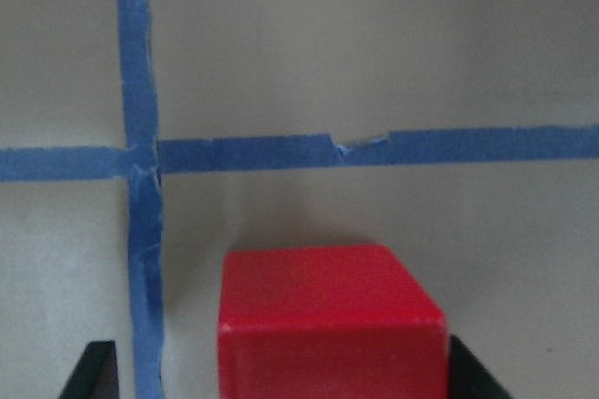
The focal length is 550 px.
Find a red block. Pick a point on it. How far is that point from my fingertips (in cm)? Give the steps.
Where the fingertips would meet: pixel (269, 353), depth ≈ 16.0 cm
Red block: pixel (333, 338), depth ≈ 11.5 cm
Ahead = object depth − fingertip depth = 11.5 − 16.0 = -4.5 cm
Right of the fingertips ≈ 1.0 cm
Down from the fingertips ≈ -1.9 cm
Total distance = √(ahead² + right² + down²) = √((-4.5)² + 1.0² + (-1.9)²) = 5.0 cm
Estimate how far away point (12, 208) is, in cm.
16.2
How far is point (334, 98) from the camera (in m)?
0.156
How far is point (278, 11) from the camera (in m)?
0.152
